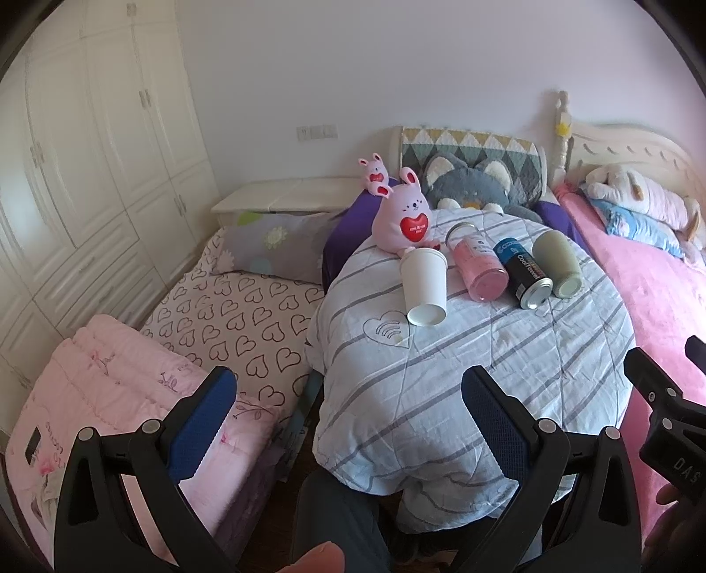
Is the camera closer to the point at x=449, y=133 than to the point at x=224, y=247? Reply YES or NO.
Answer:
YES.
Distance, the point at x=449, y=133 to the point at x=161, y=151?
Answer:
67.0 inches.
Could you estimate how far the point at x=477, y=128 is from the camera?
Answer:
40.6 inches.
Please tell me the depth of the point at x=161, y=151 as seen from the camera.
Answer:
50.8 inches.
